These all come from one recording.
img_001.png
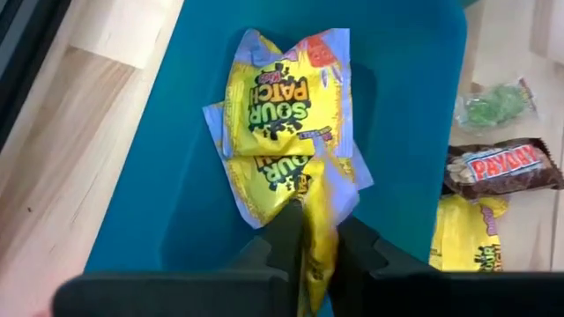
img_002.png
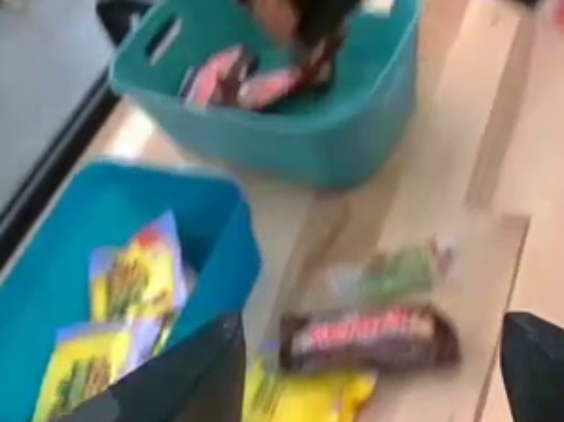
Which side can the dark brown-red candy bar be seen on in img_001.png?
right
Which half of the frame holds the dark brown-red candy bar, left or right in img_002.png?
right
